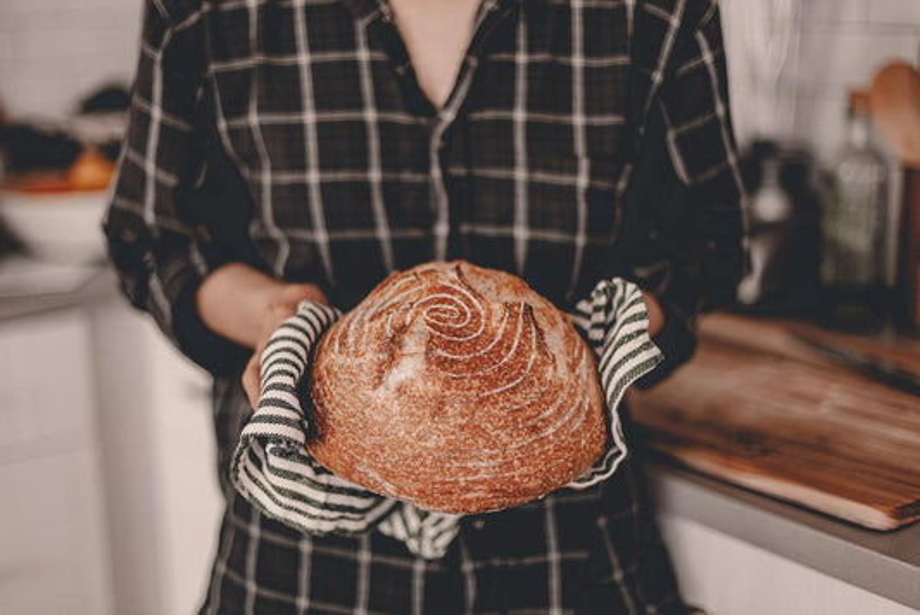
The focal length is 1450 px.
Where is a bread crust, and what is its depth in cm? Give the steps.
Pixel: (456, 393)
Opposite edges: (311, 379), (601, 406)
Apparent size = √((601 − 311)² + (406 − 379)²) = 291 px
Physical size ≈ 21.5 cm
Depth = focal length × physical size / apparent size = 1450 × 21.5 / 291 = 107.1 cm
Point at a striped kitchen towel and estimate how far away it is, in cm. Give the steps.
Pixel: (363, 510)
Opposite edges: (232, 479), (660, 351)
Apparent size = √((660 − 232)² + (479 − 351)²) = 447 px
Physical size ≈ 34.5 cm
Depth = focal length × physical size / apparent size = 1450 × 34.5 / 447 = 111.9 cm
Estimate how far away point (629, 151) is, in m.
1.311
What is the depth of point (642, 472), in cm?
138.6
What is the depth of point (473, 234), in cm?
130.2
